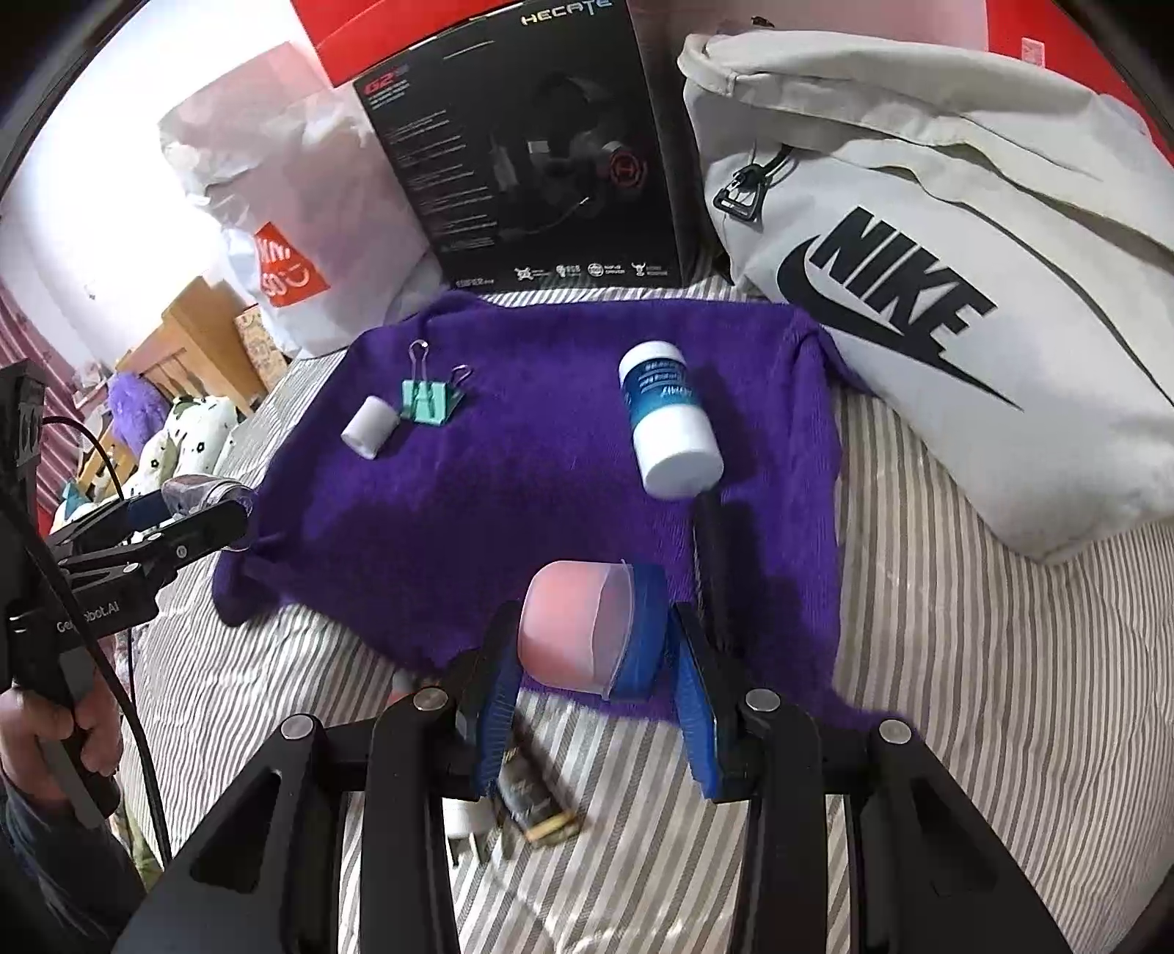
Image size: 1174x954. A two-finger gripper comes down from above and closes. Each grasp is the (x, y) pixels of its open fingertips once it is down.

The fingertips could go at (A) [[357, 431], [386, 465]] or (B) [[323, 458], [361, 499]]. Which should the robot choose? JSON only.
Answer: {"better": "A", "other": "misses"}

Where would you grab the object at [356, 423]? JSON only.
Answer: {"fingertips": [[357, 483], [400, 394]]}

